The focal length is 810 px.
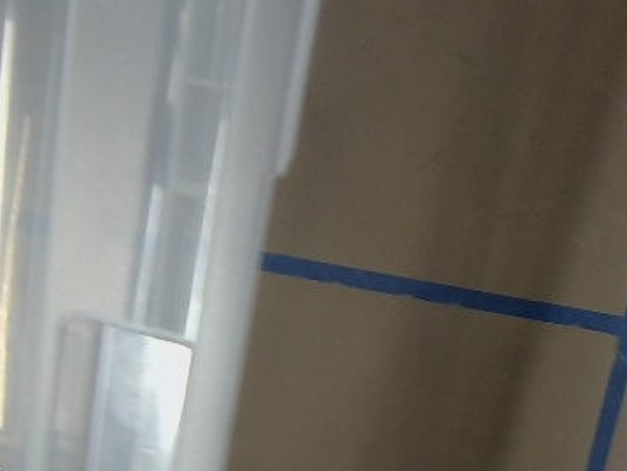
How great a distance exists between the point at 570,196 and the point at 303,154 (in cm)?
13.2

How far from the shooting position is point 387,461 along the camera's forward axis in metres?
0.423

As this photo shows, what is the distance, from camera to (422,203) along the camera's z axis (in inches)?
15.71

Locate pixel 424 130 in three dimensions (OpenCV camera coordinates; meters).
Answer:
(0.054, -0.051, 0.393)

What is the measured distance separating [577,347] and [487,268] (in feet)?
0.205

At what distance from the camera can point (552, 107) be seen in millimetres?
385

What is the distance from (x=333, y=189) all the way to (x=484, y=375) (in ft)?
0.403

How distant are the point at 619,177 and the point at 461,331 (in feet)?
0.358

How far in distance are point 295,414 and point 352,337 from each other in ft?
0.173

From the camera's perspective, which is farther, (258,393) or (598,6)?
(258,393)

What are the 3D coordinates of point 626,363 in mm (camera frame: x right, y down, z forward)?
(160, 65, 400)

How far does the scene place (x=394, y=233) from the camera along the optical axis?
40.3 centimetres

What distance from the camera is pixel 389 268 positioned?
1.333 feet

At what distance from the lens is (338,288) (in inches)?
16.17

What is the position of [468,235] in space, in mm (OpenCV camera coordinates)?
(77, 0, 399)

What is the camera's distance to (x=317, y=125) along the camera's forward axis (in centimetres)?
39.9

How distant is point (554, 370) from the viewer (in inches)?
15.93

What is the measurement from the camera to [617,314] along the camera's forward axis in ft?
1.300

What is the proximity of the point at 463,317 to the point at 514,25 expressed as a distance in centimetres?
14.4

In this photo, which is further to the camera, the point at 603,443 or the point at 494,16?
the point at 603,443

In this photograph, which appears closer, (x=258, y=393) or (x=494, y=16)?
(x=494, y=16)
